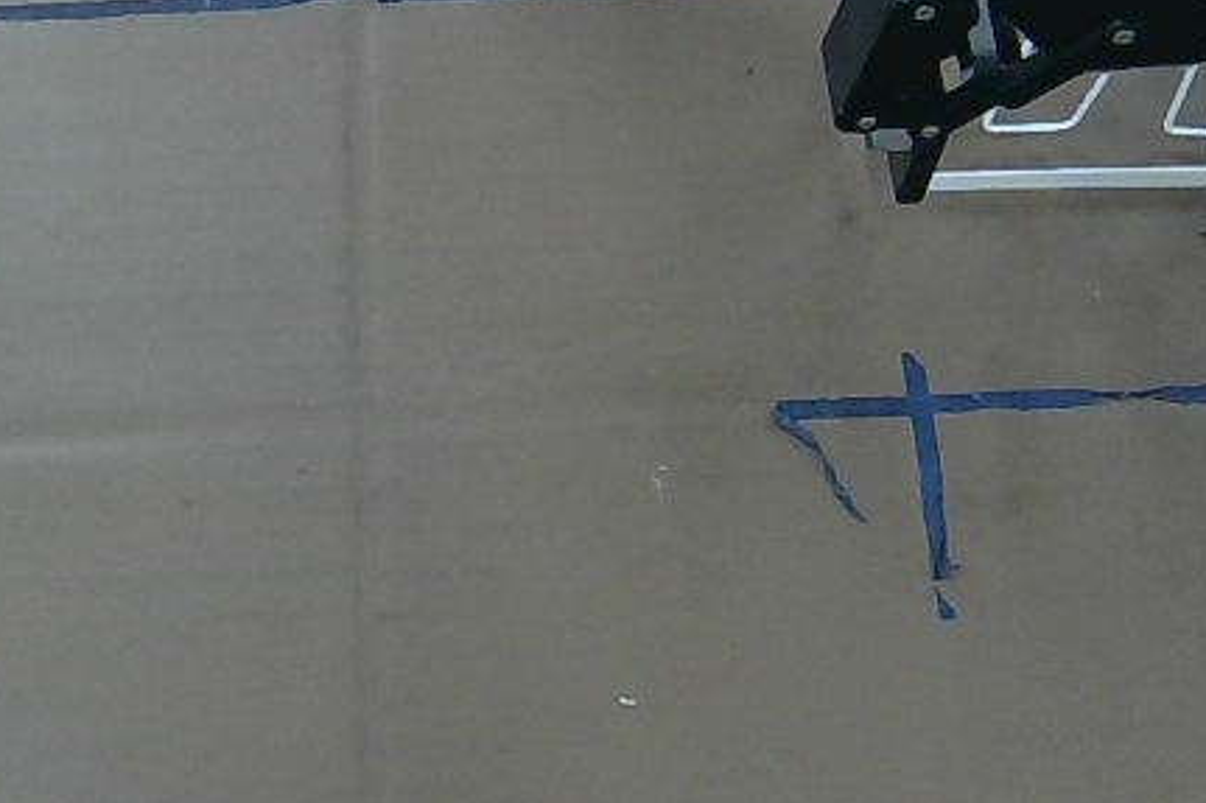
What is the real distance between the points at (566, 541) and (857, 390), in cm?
15.0
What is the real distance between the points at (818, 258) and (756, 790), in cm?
25.5
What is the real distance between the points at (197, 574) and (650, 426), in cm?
21.3
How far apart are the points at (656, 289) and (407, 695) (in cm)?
22.7
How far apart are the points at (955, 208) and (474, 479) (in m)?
0.264
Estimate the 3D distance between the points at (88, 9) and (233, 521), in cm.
29.3
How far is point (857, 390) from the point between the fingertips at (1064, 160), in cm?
31.6
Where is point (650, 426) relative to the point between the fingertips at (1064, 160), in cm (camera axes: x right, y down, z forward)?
-6.9, 7.2, 30.8
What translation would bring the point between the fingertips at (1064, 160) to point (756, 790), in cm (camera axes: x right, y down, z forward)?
-3.6, 22.3, 24.0
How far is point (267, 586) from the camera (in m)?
0.855
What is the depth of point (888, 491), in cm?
86.0
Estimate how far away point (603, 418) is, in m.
0.876
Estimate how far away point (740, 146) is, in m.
0.938
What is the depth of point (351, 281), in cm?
91.4
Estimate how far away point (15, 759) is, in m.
0.831
